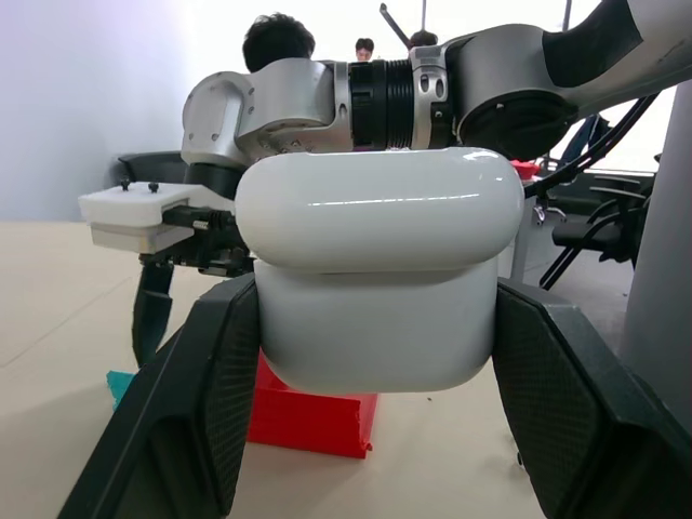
**Question:** Which one is deeper in the image, the surface at column 402, row 294 or the surface at column 284, row 91? Reply in plain English.
**Answer:** Out of the surface at column 284, row 91 and the surface at column 402, row 294, the one further from the camera is the surface at column 284, row 91.

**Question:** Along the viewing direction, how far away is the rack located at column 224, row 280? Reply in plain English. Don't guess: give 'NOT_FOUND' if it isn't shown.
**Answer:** NOT_FOUND

